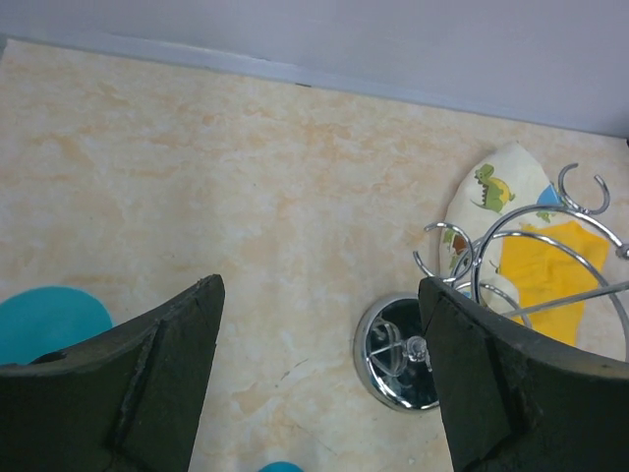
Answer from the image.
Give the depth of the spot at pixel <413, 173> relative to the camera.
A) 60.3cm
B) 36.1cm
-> A
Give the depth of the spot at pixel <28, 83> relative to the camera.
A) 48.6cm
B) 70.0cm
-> A
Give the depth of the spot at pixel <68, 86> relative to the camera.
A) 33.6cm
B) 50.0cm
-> B
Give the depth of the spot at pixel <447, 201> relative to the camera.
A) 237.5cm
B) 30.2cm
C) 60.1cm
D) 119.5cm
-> C
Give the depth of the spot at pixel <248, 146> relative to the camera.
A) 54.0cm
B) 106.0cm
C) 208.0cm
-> A
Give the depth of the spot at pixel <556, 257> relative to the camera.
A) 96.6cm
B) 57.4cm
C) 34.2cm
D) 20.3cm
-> B
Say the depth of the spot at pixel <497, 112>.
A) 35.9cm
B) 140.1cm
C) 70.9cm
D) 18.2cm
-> C
